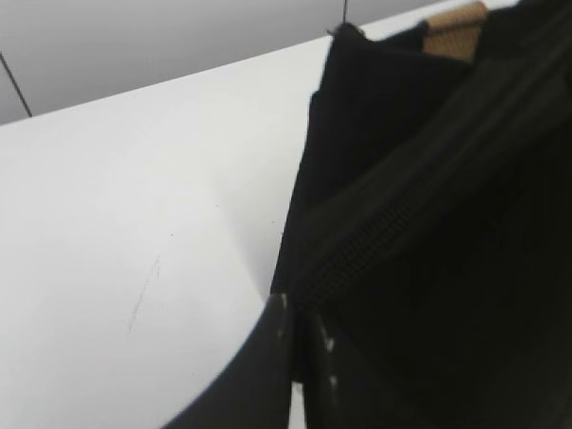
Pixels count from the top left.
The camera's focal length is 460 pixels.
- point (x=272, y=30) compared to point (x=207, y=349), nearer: Point (x=207, y=349).
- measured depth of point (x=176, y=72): 60.0 cm.
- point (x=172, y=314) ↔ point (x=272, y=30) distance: 44.6 cm.
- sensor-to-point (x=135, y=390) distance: 27.2 cm.
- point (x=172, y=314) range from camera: 30.5 cm.
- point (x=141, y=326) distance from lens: 29.9 cm.
